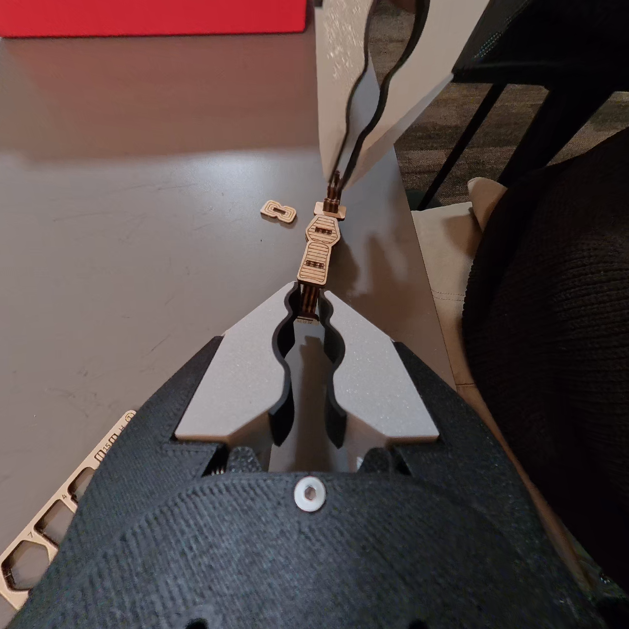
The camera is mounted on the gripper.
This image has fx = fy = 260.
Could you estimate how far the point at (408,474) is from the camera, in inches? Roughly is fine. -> Approx. 2 in.
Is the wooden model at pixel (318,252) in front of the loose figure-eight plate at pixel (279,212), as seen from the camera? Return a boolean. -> True
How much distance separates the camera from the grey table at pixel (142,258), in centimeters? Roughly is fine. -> Approx. 18 cm.
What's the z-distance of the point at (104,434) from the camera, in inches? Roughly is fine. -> Approx. 6 in.
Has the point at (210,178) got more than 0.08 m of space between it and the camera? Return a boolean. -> True
